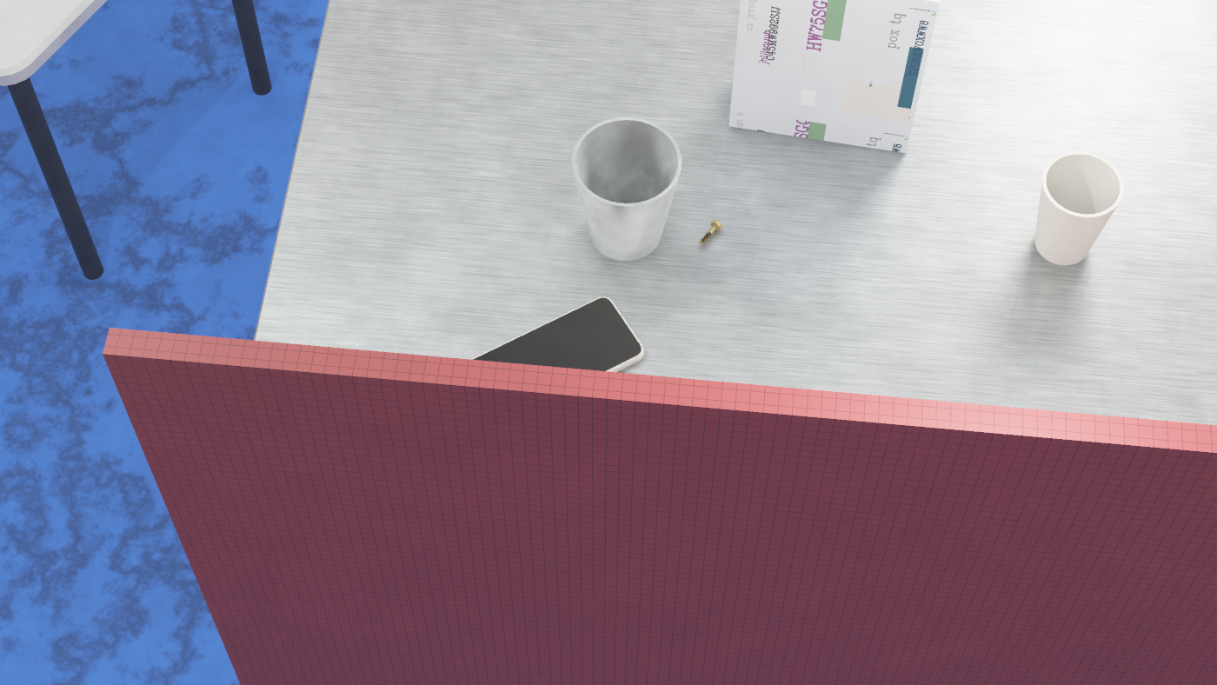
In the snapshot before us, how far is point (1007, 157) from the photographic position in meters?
1.779

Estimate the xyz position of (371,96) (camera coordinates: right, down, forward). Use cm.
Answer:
(-21.4, -22.2, 181.0)

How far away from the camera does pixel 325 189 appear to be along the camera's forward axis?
175.8 cm

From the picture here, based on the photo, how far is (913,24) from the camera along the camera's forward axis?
1634mm

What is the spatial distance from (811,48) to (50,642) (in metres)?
1.330

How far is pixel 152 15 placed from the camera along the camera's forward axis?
2.999 metres

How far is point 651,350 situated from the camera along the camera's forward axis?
167.5 centimetres

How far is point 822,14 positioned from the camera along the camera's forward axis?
1.643m

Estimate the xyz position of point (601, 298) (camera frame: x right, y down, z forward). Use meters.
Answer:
(-0.006, -0.037, 1.691)

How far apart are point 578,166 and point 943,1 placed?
1.418ft

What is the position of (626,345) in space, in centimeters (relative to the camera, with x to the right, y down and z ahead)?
(1.5, 0.3, 166.8)

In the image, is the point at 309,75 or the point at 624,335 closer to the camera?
the point at 624,335

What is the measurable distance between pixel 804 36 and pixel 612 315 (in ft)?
0.928

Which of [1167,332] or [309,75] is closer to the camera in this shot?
[1167,332]

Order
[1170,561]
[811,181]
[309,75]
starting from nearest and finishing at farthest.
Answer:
[1170,561] → [811,181] → [309,75]

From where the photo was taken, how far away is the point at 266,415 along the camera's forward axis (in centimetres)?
134.4

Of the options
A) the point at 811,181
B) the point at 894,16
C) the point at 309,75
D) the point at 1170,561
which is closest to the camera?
the point at 1170,561

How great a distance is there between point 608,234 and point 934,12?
0.322 meters

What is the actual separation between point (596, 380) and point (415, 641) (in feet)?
1.534

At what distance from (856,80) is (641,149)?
0.194 metres

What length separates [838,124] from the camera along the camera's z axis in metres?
1.763

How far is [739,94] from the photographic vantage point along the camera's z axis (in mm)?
1753

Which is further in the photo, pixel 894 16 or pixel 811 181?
pixel 811 181
